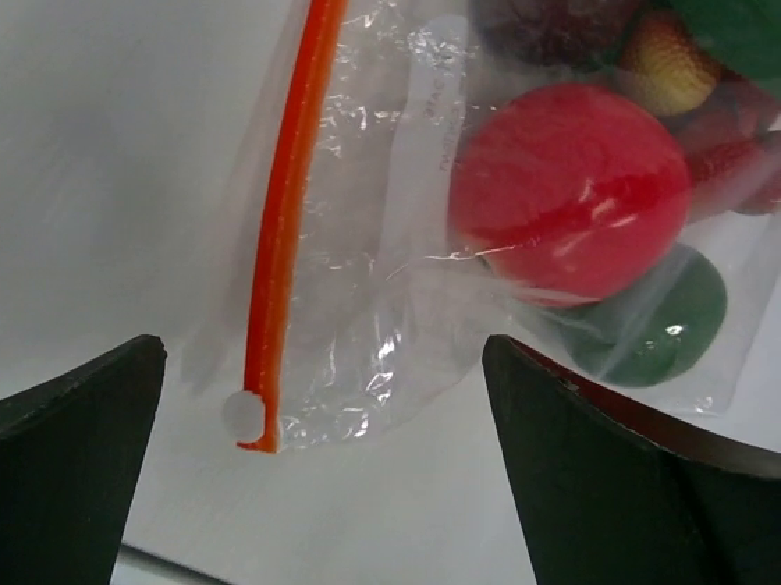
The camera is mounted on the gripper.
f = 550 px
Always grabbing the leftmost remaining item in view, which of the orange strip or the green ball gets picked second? The green ball.
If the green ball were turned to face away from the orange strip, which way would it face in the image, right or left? Right.
